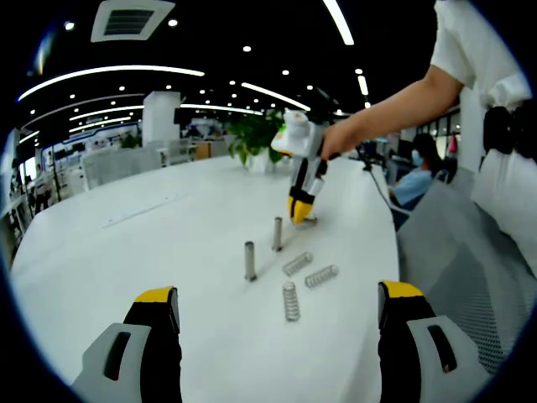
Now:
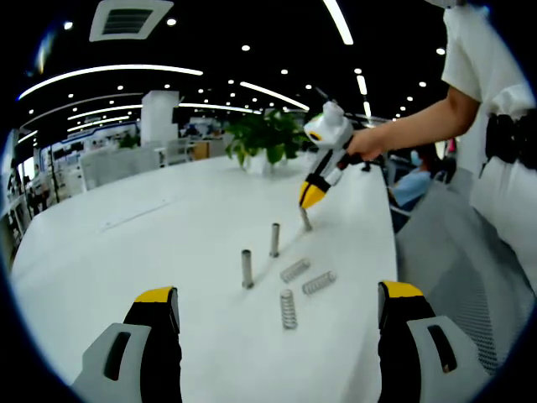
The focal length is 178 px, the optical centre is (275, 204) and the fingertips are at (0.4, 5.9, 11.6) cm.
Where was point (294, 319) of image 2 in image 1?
[297, 311]
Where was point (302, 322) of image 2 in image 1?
[305, 314]
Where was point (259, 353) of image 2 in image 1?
[261, 346]
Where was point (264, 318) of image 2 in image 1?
[267, 310]
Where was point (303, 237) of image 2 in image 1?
[305, 231]
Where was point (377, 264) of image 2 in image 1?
[379, 258]
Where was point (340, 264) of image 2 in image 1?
[341, 258]
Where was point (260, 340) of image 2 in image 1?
[262, 332]
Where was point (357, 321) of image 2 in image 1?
[358, 317]
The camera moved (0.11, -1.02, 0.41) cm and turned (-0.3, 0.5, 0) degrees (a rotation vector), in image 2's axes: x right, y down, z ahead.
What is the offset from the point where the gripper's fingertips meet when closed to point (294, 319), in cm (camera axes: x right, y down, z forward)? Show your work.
Same point in image 1: (297, 311)
Lens distortion: too large to triangulate
Estimated depth ~ 17.4 cm
Right of the camera ~ 2.2 cm
Down from the camera ~ 13.2 cm
From the fingertips = (right, down, depth) - fingertips = (2.2, 13.2, 17.4) - (0.4, 5.9, 11.6) = (1.8, 7.3, 5.8) cm
Between the fingers? no
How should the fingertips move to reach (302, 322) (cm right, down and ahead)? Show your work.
Same point in image 1: (305, 314)
Lens distortion: too large to triangulate
Estimated depth ~ 17.0 cm
Right of the camera ~ 3.1 cm
Down from the camera ~ 13.5 cm
From the fingertips = (right, down, depth) - fingertips = (3.1, 13.5, 17.0) - (0.4, 5.9, 11.6) = (2.7, 7.6, 5.4) cm
Between the fingers? no
